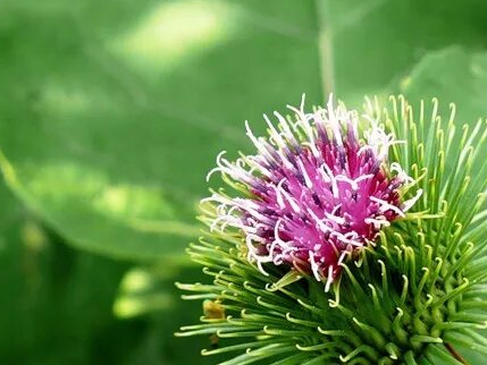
Let's figure out how wide the purple floret at 313,191 is.
Answer:
Approximately 1.8 centimetres.
